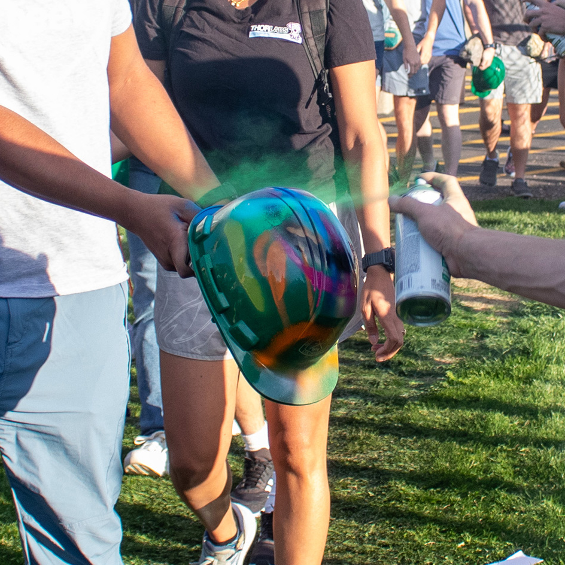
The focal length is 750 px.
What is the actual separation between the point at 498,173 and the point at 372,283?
275 inches

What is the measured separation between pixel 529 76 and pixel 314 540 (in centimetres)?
586

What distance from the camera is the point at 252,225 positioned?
1.36 metres

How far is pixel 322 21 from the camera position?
7.04ft

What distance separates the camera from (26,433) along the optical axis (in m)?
1.78

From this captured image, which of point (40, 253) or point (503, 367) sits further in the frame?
point (503, 367)

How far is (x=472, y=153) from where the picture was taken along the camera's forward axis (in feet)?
32.0

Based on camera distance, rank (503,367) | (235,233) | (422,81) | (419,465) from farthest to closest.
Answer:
(422,81)
(503,367)
(419,465)
(235,233)

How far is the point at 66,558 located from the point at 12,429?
377 mm

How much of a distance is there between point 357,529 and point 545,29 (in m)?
3.40

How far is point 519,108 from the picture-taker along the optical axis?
22.7 feet

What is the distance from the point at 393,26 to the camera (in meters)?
6.41

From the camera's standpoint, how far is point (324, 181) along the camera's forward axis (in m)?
2.23

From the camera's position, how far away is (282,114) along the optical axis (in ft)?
7.17

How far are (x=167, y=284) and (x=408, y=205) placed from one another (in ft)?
2.96

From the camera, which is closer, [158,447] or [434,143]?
[158,447]

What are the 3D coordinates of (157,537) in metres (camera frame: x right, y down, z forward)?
(-0.46, 0.94, 2.77)

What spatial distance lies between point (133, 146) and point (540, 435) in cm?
213

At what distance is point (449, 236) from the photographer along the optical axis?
156 cm

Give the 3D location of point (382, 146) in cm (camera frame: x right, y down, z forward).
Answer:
(29, -40, 222)

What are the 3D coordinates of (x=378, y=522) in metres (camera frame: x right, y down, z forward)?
(0.35, 0.88, 2.76)

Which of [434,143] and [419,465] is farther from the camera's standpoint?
[434,143]

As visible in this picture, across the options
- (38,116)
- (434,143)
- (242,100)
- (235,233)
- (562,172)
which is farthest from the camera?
(434,143)
